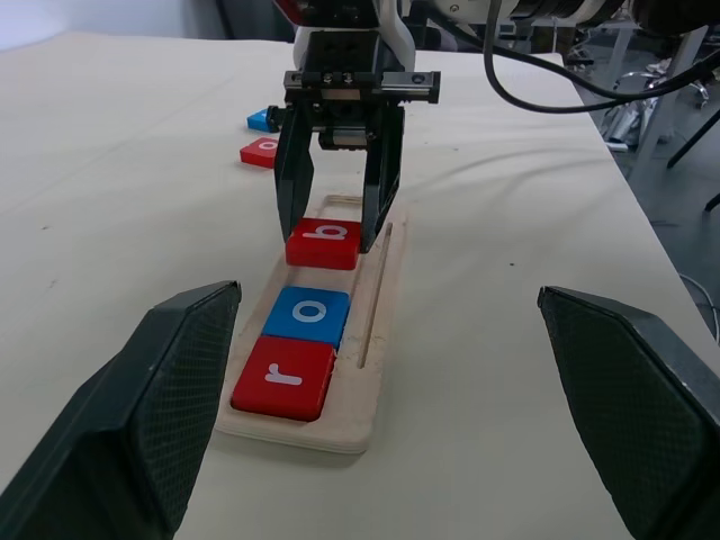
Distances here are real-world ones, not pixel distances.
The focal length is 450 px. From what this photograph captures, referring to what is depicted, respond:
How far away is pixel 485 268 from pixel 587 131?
0.264 meters

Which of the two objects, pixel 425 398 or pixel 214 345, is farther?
pixel 425 398

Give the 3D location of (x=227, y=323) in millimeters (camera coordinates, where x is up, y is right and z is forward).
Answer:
(-11, -29, 97)

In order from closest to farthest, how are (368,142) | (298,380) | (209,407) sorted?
(209,407), (298,380), (368,142)

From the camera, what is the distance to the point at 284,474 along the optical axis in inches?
5.86

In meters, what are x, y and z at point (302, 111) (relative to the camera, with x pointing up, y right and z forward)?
(0.080, -0.029, 0.219)

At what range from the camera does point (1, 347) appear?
19.3 cm

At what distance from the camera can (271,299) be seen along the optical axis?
0.210 meters

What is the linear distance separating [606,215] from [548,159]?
0.090 m

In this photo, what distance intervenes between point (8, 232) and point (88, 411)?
0.918 feet

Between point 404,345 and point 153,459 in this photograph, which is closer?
point 153,459

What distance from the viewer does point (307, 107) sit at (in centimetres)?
21.9

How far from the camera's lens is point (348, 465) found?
0.497 feet

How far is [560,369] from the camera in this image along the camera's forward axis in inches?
3.77

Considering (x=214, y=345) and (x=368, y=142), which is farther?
(x=368, y=142)

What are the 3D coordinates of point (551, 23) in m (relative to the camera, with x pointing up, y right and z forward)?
(0.155, 0.119, 0.272)

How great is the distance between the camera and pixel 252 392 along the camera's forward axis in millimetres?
164

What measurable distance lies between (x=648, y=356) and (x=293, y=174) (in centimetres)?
17.9

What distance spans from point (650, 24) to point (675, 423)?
0.309 meters

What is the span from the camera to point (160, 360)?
0.065 meters

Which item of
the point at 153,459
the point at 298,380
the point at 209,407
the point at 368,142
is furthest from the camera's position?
the point at 368,142

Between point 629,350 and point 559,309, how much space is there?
0.081 feet

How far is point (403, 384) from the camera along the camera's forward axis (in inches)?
7.06
